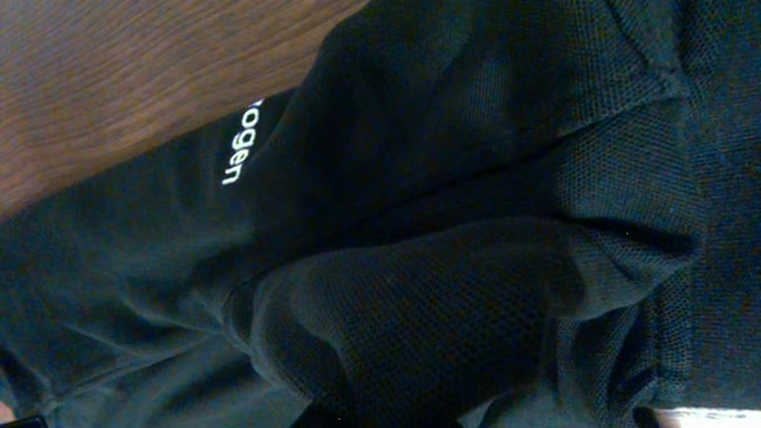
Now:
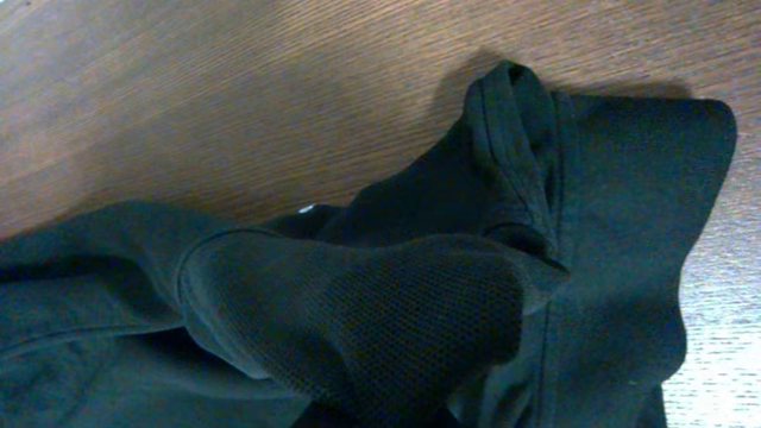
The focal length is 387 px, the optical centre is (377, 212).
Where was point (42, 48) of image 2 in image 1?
out of view
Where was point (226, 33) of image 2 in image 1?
out of view
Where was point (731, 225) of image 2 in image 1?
out of view
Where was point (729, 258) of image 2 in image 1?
out of view
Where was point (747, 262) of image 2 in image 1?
out of view
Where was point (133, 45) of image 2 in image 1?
out of view
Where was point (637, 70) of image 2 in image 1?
out of view
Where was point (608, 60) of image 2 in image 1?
out of view
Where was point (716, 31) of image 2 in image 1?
out of view
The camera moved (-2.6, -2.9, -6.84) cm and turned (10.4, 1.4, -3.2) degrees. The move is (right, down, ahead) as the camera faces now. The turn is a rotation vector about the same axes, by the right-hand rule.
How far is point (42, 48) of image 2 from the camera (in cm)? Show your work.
Same point in image 1: out of view, so can't triangulate
Depth by eye ≈ 32.3 cm
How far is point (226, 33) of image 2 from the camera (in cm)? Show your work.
Same point in image 1: out of view, so can't triangulate
Depth by eye ≈ 25.1 cm
